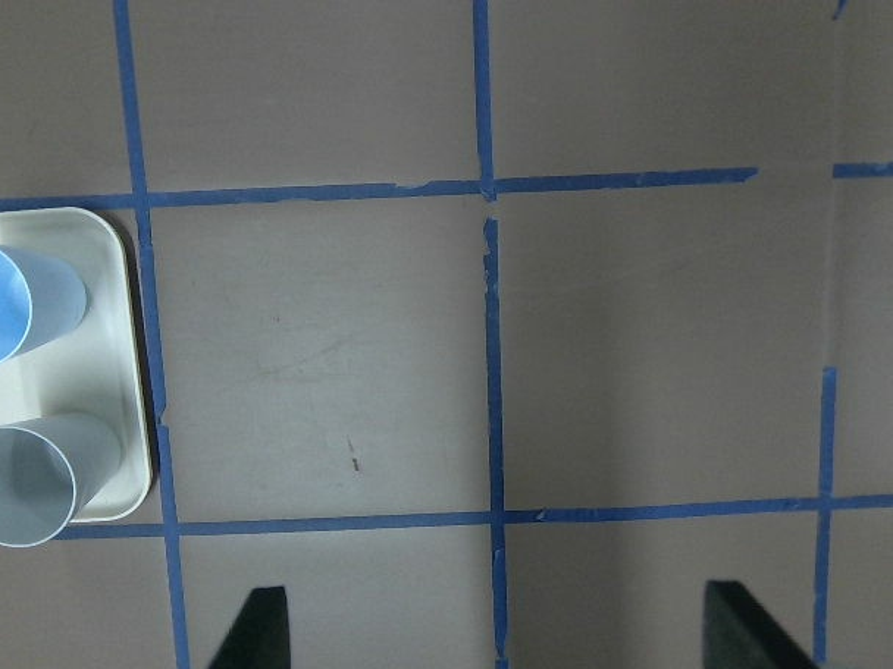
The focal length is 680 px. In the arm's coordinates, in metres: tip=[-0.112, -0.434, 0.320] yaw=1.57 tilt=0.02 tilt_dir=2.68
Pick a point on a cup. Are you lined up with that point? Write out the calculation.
Cup: at (34, 470)
Going straight down, the gripper lands at: (456, 390)
Gap right in the image ~ -0.293 m
Gap up in the image ~ -0.045 m
Image right, in the arm's axes = (cos(yaw), sin(yaw)) = (cos(1.57), sin(1.57)) = (0.001, 1.000)
Image up, in the arm's axes = (-sin(yaw), cos(yaw)) = (-1.000, 0.001)
Move = gap right * image right + gap up * image up = -0.293 * (0.001, 1.000) + (-0.045) * (-1.000, 0.001) = (0.045, -0.293) m
Goal = tip + move = (-0.112, -0.434) + (0.045, -0.293) = (-0.067, -0.727) m
Distance to move = sqrt(0.045**2 + (-0.293)**2) = 0.296 m
Lined up (within 0.02 m)? 0.296 >= 0.02, so no
